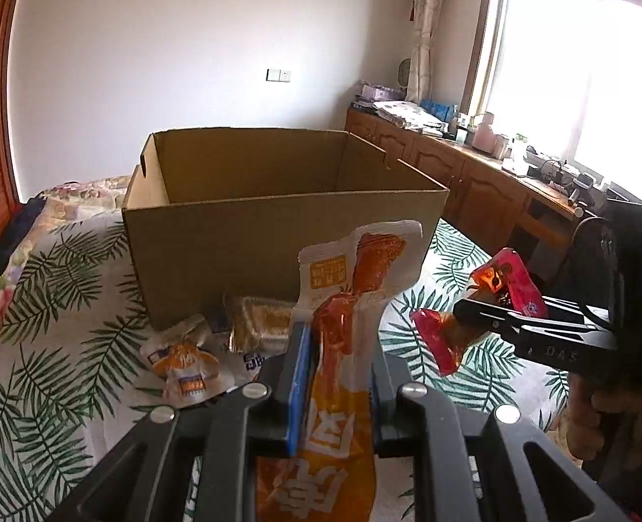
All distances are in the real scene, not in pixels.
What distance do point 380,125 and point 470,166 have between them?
0.782 m

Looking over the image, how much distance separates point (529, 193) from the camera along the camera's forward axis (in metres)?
1.073

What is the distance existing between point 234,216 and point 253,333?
0.085m

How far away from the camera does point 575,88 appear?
1036mm

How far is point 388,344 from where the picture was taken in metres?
0.279

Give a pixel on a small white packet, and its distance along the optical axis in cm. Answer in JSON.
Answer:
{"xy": [185, 365], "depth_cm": 20.6}

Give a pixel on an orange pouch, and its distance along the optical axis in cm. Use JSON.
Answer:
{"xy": [340, 320], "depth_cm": 10.5}

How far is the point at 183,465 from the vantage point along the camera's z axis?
0.061 meters

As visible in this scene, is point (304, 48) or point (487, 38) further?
point (304, 48)

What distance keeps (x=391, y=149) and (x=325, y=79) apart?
0.749m

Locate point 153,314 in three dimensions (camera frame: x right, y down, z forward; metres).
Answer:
(-0.144, 0.046, 0.234)

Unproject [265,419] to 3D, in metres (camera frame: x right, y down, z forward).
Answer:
(-0.015, 0.042, 0.073)

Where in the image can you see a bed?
[55,370]

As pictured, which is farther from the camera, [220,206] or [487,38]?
[487,38]

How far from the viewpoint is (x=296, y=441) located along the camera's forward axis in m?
0.071

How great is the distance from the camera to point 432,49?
1.682m

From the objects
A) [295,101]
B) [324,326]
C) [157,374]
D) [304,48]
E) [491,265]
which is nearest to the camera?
[324,326]

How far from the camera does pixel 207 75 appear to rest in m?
1.592

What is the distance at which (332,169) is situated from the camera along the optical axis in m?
0.484

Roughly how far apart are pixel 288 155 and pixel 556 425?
0.491 metres

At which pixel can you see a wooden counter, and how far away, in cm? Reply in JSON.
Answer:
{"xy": [485, 180], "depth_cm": 126.8}
